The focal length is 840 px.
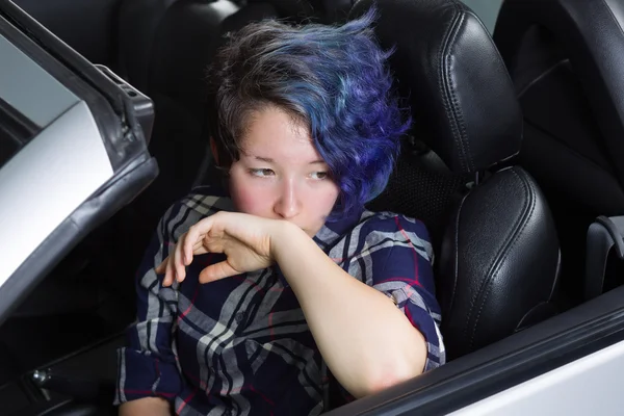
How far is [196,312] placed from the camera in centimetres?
141

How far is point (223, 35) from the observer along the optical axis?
5.54ft

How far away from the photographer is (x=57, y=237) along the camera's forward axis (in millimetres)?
789

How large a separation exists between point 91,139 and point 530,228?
74cm

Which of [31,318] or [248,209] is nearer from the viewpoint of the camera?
[248,209]

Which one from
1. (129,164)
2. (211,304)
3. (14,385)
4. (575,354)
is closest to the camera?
(129,164)

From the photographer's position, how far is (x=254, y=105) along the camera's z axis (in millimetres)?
1251

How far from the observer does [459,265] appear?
1.28 metres

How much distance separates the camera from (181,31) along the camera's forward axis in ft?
5.92

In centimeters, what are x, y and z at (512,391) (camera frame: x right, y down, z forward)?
(25, 23, 104)

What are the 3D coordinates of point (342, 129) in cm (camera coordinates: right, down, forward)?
(5, -12, 125)

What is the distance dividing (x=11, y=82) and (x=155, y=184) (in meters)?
1.03

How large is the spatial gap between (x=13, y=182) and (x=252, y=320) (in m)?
0.64

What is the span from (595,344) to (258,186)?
52 centimetres

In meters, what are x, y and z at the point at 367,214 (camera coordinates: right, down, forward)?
(0.09, 0.01, 1.38)

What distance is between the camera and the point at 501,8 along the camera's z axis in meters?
1.79

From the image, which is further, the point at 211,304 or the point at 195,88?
the point at 195,88

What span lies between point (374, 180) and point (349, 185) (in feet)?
0.23

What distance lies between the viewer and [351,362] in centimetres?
112

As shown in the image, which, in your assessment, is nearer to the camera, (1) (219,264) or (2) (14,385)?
(1) (219,264)

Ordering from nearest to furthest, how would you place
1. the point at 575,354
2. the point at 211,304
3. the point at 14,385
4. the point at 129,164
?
the point at 129,164 < the point at 575,354 < the point at 211,304 < the point at 14,385

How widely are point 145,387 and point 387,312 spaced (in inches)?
19.6

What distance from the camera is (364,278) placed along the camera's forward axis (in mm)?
1265
